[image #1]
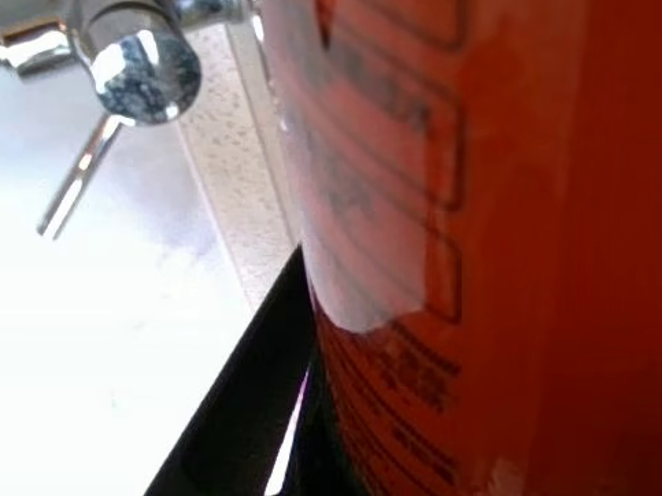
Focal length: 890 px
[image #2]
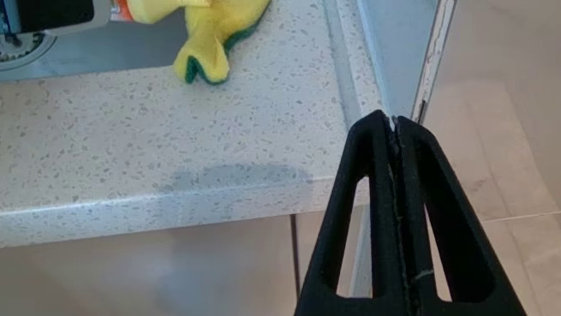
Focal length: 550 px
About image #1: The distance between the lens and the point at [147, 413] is 66.5 centimeters.
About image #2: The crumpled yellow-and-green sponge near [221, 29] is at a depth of 37.3 centimeters.
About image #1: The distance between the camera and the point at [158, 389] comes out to 65.6 centimeters.
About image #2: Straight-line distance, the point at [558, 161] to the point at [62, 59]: 31.6 centimeters.
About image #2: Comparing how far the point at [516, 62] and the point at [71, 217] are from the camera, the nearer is the point at [516, 62].
